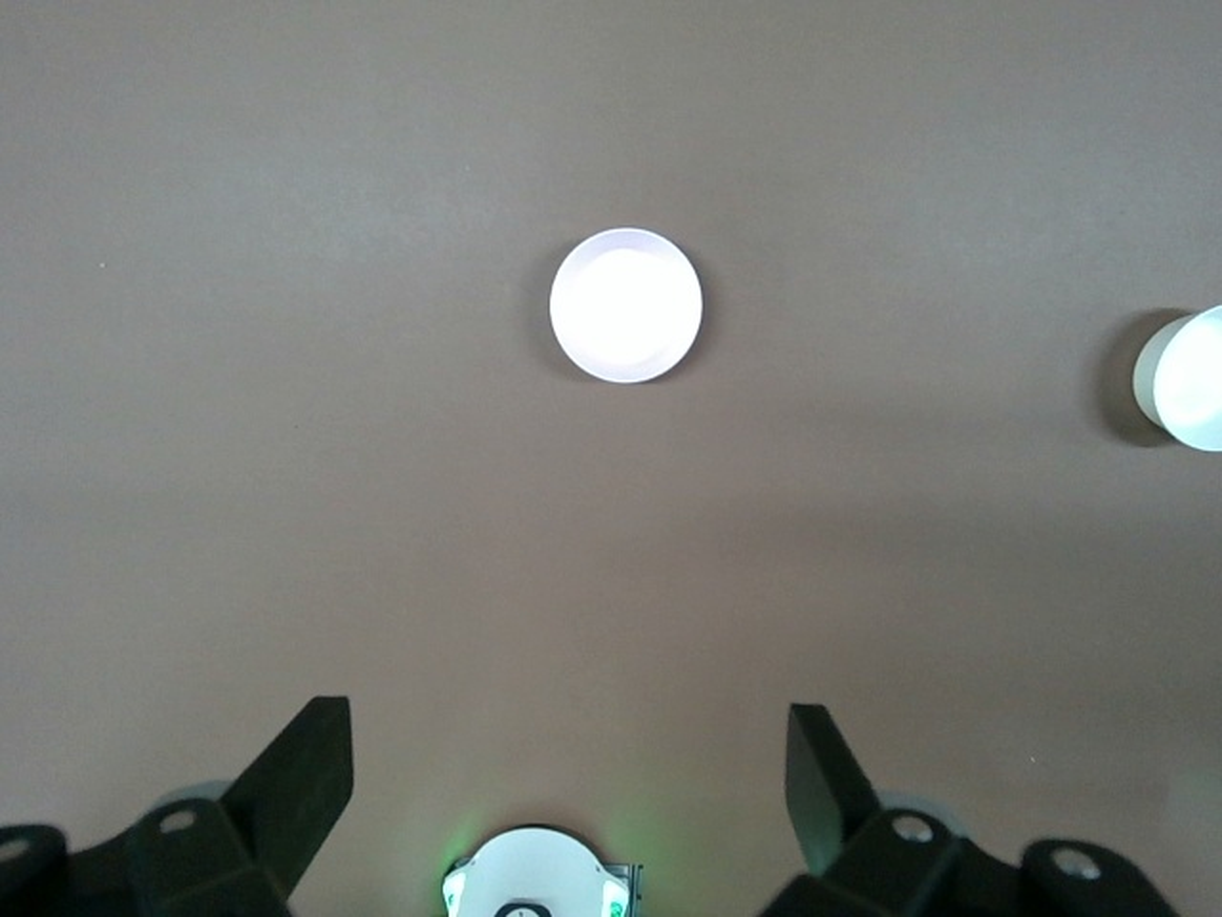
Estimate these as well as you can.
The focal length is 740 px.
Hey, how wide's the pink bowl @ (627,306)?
about 12.7 cm
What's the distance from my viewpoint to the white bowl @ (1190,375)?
about 59.1 cm
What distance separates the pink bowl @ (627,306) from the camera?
about 62.3 cm
